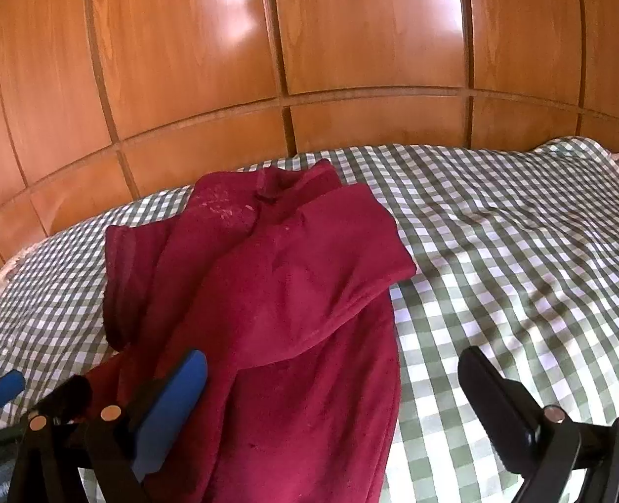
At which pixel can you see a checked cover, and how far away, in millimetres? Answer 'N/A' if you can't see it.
(554, 280), 229 mm
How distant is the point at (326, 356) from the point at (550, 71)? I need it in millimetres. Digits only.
779
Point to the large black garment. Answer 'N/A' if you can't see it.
N/A
